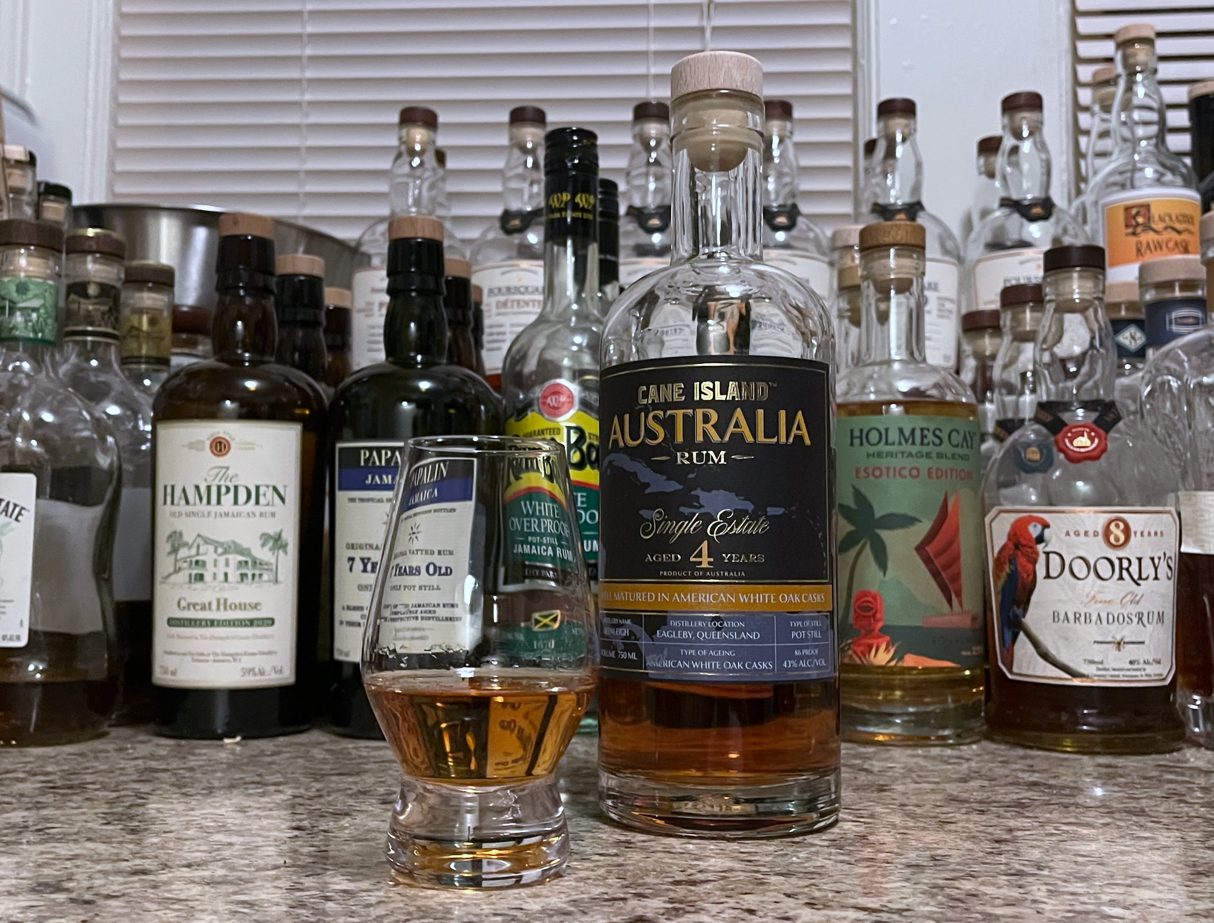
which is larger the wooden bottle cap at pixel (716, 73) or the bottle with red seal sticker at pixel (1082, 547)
The bottle with red seal sticker.
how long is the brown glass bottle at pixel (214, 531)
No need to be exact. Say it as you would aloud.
Two hundred thirty-nine millimetres.
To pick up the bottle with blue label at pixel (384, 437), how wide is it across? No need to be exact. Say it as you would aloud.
Seventy-nine millimetres.
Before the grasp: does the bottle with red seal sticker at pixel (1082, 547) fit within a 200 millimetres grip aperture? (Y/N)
Y.
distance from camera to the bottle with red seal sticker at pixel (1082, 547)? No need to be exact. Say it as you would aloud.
Eight hundred twenty-two millimetres.
